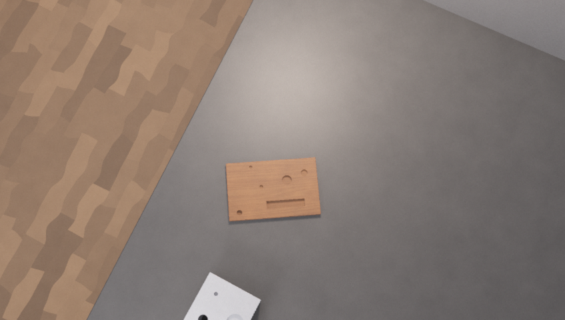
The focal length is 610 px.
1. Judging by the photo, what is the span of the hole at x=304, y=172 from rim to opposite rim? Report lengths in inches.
0.5 in
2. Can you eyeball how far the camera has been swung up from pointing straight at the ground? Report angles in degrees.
14 deg
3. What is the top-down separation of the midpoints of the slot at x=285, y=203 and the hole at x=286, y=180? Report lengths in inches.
1.8 in
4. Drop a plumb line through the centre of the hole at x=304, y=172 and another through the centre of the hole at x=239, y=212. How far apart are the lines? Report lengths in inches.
5.8 in
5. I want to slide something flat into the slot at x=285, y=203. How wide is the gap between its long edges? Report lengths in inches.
0.6 in
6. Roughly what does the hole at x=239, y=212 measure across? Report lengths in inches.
0.4 in
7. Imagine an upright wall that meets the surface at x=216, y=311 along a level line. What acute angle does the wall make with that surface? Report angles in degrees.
90 deg
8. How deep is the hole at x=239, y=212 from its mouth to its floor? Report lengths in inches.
0.2 in
